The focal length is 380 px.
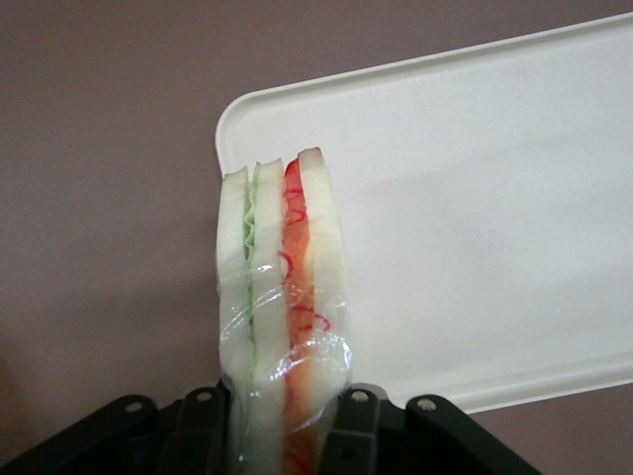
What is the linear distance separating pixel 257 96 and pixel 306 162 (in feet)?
0.450

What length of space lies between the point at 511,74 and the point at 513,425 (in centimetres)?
27.1

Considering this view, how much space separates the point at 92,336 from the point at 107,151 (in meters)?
0.146

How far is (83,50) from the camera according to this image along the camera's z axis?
285 mm

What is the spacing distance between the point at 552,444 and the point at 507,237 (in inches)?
6.78

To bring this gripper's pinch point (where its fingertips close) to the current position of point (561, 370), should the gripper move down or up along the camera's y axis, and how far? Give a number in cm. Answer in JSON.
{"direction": "down", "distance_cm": 4.8}

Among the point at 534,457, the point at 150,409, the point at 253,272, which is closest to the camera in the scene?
the point at 150,409

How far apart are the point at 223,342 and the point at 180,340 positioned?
0.633ft

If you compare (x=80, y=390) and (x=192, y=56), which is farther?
(x=80, y=390)

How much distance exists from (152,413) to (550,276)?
11.50 inches

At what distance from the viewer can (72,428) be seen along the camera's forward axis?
0.101 metres

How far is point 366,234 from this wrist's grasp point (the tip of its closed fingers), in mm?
149

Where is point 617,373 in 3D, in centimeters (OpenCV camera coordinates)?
(23.5, 10.3, 30.0)

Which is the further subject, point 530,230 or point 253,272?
point 530,230

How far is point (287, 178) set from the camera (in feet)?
0.544

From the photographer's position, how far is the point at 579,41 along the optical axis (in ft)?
0.916

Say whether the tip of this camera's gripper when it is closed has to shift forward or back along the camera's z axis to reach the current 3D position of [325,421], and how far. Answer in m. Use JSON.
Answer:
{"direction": "back", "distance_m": 0.048}

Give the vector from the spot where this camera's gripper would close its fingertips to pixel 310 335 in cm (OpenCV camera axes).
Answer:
(0.9, -2.1, -3.6)

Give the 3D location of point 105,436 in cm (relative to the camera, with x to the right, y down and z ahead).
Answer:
(-5.5, 5.0, 9.7)

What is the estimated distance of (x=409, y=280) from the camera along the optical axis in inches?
11.61

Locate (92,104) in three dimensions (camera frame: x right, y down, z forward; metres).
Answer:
(-0.172, -0.105, 0.288)

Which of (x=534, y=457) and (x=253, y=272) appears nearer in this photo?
(x=253, y=272)

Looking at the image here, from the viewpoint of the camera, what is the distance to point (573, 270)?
0.293 m

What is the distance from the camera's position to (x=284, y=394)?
0.387ft

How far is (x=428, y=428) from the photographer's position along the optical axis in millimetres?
102

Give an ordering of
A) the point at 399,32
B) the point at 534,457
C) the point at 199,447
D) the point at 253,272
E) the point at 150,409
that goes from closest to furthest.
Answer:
the point at 199,447 → the point at 150,409 → the point at 253,272 → the point at 399,32 → the point at 534,457

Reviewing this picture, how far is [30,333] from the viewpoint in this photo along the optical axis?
0.998ft
